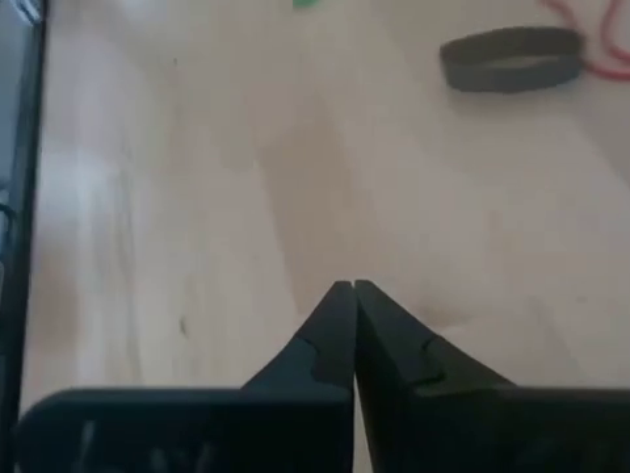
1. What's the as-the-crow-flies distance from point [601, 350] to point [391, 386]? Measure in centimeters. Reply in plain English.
They're about 11.3cm apart.
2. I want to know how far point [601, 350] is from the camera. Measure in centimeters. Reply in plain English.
That's 14.5cm.
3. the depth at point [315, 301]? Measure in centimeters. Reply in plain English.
Roughly 19.5cm from the viewpoint.
